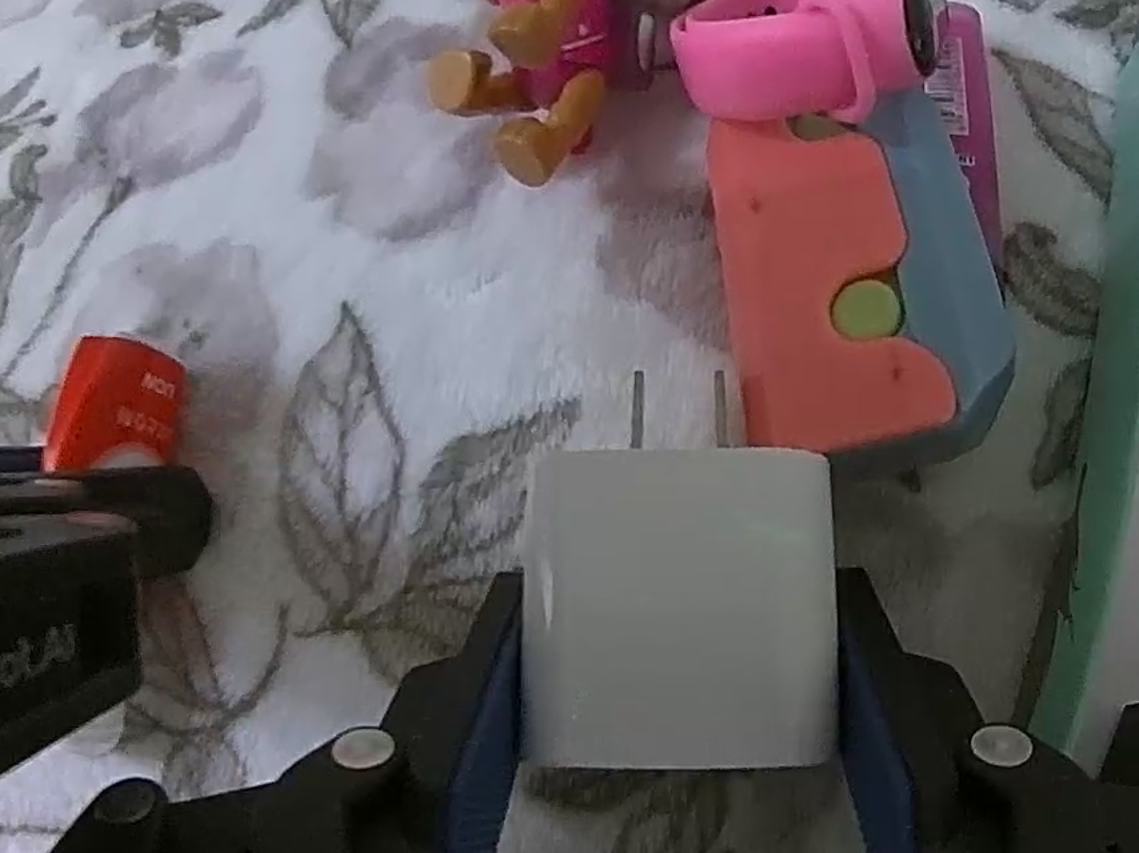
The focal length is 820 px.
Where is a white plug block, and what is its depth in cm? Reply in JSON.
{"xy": [674, 573], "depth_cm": 10.1}
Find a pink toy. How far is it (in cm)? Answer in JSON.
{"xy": [844, 39], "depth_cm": 11.1}
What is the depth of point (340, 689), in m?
0.12
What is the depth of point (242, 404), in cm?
14.0
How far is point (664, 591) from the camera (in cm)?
10.0
